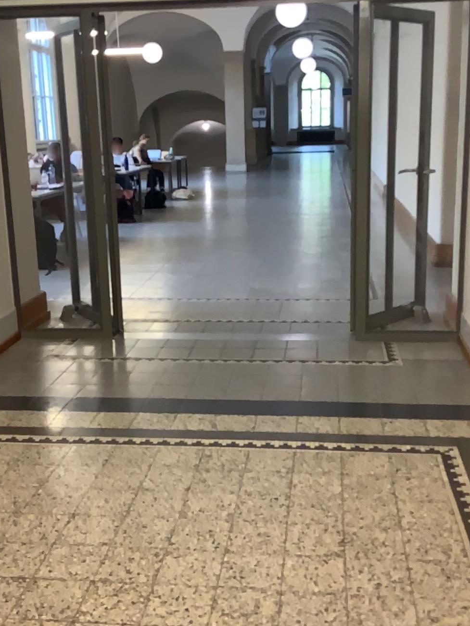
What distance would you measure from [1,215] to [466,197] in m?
2.91

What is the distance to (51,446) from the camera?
348cm

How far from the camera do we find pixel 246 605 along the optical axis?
2331 millimetres

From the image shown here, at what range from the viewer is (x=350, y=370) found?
14.3ft

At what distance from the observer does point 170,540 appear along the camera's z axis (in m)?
2.69

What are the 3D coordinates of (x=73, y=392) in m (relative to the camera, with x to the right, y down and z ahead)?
(-0.87, 0.43, 4.13)

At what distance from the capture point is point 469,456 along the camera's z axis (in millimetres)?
3249

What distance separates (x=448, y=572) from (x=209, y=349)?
2.51 m

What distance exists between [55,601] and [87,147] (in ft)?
10.8

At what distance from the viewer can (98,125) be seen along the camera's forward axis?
16.1 ft

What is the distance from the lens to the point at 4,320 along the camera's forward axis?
497 centimetres

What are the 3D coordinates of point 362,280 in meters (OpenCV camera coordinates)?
(0.83, -0.21, 4.94)

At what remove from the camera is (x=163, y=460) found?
3.31 m

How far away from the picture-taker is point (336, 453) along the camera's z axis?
10.9 feet

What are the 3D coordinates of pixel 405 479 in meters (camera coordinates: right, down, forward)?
(0.68, 0.67, 3.08)
